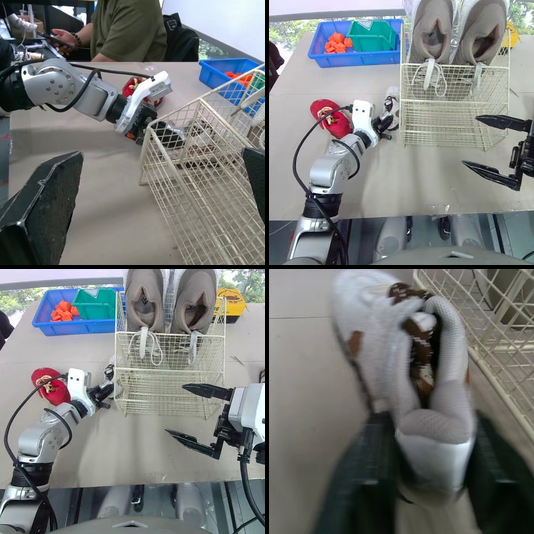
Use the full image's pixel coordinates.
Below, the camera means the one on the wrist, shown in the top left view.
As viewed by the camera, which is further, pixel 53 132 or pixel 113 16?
pixel 113 16

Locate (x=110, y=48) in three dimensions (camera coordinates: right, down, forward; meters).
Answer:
(-0.087, -0.333, 0.868)

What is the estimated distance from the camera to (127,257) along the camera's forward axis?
23.8 centimetres

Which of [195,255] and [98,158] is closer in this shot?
[195,255]

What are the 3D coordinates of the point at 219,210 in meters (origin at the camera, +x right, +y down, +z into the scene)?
(0.120, 0.109, 0.294)

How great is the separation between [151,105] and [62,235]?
11.10 inches

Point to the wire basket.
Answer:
(205, 165)

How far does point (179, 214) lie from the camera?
0.933ft

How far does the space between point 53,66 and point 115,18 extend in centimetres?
67.0

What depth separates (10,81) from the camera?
0.294 metres

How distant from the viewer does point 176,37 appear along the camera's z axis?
913mm

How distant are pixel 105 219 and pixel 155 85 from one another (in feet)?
0.636

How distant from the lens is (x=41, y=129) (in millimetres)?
389

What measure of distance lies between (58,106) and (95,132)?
97mm

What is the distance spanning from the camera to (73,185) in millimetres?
91

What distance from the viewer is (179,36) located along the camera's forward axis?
907mm

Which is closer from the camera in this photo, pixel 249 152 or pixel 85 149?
pixel 249 152

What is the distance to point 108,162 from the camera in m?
0.345
